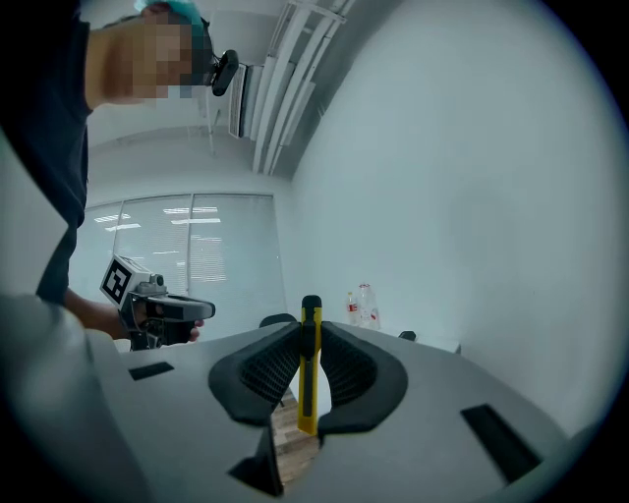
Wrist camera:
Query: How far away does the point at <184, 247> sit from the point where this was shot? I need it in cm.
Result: 144.6 centimetres.
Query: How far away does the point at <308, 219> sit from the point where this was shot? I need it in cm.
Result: 167.2 centimetres.
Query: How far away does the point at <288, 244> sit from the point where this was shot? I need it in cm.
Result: 199.4 centimetres.
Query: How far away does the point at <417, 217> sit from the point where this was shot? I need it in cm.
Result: 59.7 centimetres.
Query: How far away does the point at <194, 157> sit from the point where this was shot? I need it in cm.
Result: 171.7 centimetres.
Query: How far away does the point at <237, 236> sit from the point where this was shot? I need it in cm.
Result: 175.6 centimetres.
